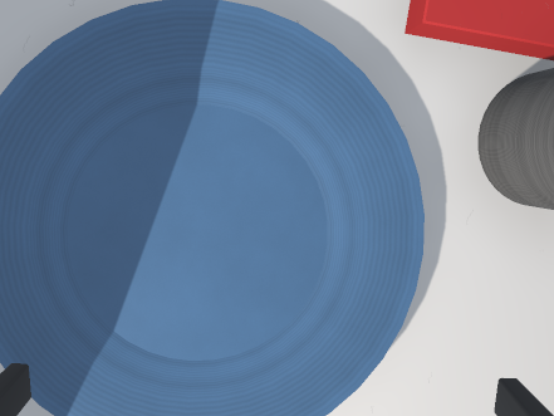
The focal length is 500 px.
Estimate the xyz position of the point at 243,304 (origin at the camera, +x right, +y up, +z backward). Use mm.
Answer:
(-21, -59, -303)

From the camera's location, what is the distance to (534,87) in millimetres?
279

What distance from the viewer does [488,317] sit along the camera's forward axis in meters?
0.331

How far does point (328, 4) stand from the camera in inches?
11.58

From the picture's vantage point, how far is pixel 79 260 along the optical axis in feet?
0.938

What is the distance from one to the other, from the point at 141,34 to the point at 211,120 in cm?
6.0

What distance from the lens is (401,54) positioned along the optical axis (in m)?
0.304

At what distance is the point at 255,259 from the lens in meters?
0.301

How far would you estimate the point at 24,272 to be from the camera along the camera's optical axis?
276 millimetres

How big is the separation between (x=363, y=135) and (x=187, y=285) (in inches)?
5.42

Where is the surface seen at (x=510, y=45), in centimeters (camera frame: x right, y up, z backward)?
(13.7, 9.5, -29.8)

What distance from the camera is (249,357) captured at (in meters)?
0.306

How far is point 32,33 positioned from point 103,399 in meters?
0.215
